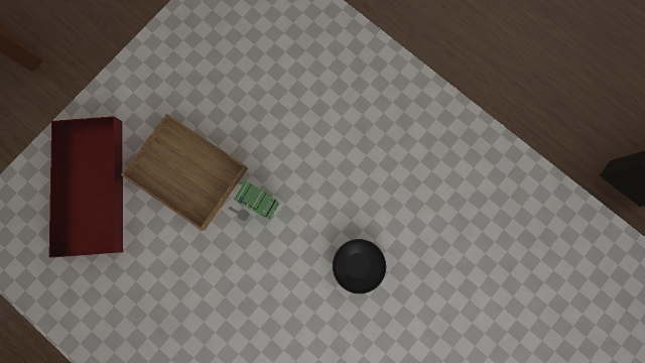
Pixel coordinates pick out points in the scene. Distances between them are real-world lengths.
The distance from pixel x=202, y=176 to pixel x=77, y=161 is 31 cm.
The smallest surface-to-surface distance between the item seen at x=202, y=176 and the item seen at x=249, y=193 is 4 cm.
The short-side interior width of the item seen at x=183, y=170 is 17 cm.
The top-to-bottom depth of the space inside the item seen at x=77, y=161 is 4 cm.
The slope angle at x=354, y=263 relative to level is 0°.
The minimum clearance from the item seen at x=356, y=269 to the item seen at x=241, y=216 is 23 cm.
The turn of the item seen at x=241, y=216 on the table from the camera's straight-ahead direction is 63°.
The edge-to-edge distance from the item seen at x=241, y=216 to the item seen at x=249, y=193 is 1 cm.
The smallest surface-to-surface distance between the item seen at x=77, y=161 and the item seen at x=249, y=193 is 29 cm.
